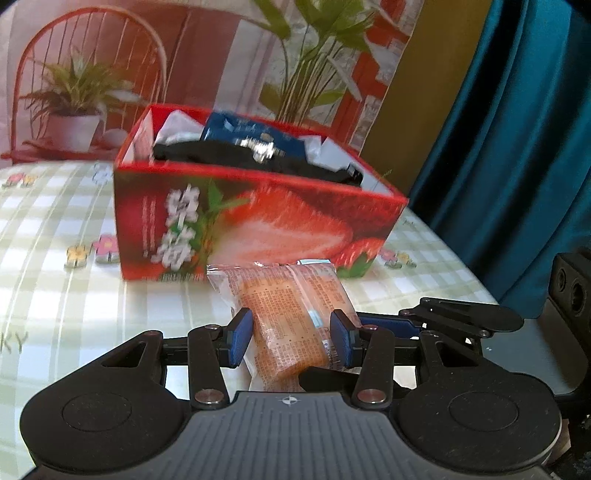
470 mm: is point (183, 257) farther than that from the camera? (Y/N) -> N
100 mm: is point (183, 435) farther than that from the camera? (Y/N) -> N
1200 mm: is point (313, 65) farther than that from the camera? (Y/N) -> N
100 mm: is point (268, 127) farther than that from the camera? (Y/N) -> Y
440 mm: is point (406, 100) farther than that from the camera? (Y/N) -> Y
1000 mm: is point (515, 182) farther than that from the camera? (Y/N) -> N
